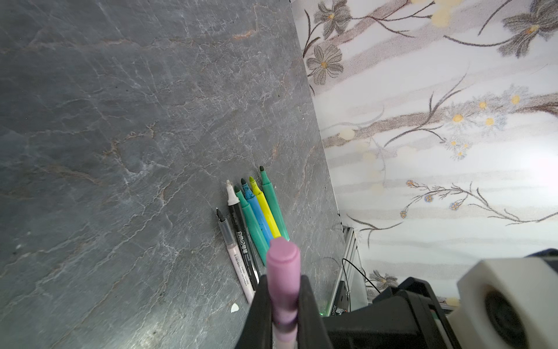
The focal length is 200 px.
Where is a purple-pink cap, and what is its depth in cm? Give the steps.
Location: (283, 252)
Edges: (268, 290), (299, 288)
Span in the image = sqrt((299 - 268)^2 + (290 - 288)^2) = 31 px
Real span ≈ 1.1 cm
Distance = focal length * real span / span in the image = 200 * 1.1 / 31 = 7.1 cm
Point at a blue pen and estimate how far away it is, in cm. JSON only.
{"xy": [250, 198], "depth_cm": 25.1}
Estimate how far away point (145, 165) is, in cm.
16.3
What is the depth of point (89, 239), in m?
0.129
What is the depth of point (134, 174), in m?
0.155
